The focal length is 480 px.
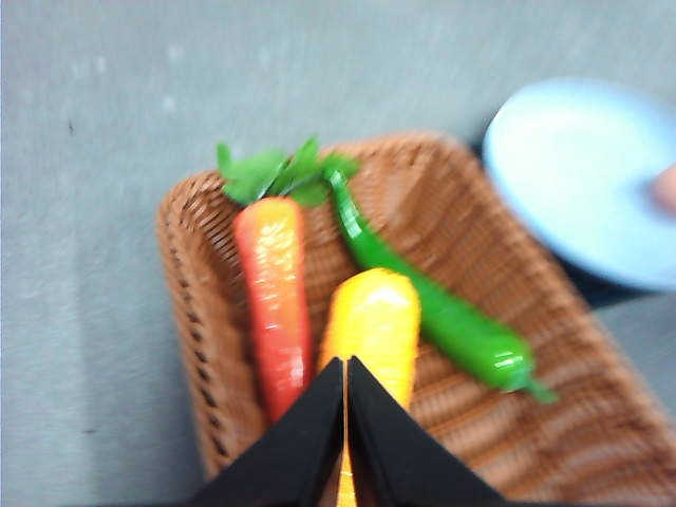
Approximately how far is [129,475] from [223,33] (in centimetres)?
41.4

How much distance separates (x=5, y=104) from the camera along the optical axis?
40.0cm

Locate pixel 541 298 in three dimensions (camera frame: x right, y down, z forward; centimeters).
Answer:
(10.4, 2.5, 26.3)

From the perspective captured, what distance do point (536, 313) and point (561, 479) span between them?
8.6 centimetres

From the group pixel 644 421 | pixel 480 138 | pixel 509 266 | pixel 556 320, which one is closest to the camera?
pixel 644 421

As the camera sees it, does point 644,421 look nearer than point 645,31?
Yes

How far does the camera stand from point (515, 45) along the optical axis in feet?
1.71

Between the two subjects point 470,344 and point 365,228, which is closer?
point 470,344

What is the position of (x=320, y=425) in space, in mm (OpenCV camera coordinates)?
(-6, 32, 89)

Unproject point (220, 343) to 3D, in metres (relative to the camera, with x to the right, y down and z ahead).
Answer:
(-0.063, 0.043, 0.229)

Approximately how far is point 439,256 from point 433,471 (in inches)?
10.04

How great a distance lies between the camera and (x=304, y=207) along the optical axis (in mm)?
303

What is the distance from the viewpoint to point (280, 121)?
1.366 feet

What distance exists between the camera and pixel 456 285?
12.20 inches

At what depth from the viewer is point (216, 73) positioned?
448mm

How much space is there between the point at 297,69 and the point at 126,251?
0.24 meters

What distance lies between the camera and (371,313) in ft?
0.79

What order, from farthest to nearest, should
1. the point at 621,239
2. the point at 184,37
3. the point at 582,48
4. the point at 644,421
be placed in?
1. the point at 582,48
2. the point at 184,37
3. the point at 621,239
4. the point at 644,421

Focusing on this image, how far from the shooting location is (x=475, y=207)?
298mm

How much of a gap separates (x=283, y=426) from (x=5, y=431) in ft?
0.79

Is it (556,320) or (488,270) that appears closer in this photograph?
(556,320)

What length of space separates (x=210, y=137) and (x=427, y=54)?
24.4cm

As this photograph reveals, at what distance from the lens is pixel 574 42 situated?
1.760 feet
